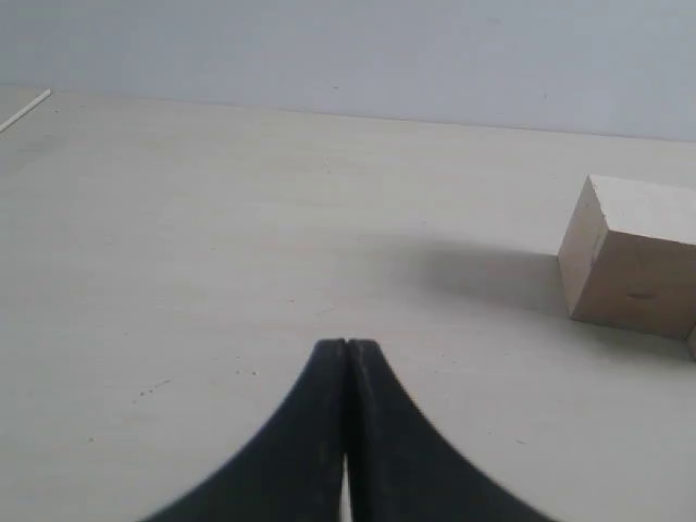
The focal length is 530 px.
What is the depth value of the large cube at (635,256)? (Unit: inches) 13.8 inches.
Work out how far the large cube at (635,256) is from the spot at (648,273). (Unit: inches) 0.7 inches
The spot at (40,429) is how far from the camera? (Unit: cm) Close to 29.2 centimetres.
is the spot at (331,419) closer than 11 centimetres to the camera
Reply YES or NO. YES
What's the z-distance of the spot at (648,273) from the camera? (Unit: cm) Looks like 35.6 centimetres.
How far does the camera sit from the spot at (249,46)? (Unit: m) Around 0.612 metres.
